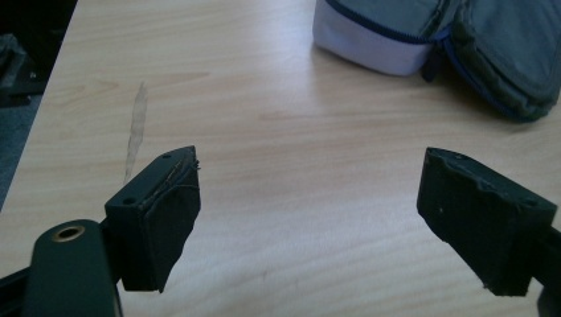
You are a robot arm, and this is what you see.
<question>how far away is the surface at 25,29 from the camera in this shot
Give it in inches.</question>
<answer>40.7 in</answer>
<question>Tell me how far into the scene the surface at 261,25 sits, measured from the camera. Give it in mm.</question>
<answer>267 mm</answer>
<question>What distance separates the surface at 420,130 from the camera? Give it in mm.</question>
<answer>203 mm</answer>
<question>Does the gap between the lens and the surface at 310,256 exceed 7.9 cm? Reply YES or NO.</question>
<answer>YES</answer>
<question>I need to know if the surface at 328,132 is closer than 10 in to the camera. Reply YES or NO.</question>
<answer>YES</answer>
